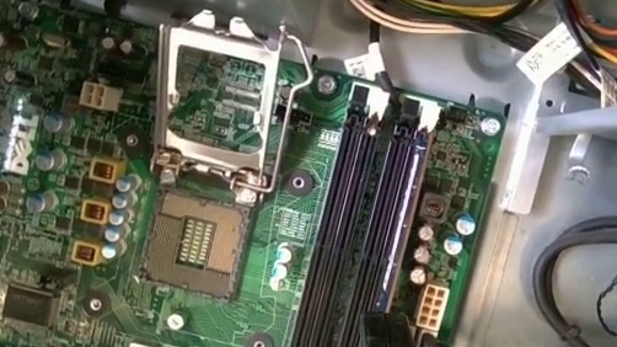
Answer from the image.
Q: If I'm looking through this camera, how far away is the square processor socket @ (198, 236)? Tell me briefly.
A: 211mm.
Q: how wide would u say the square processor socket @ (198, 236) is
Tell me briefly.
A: The square processor socket @ (198, 236): about 41mm.
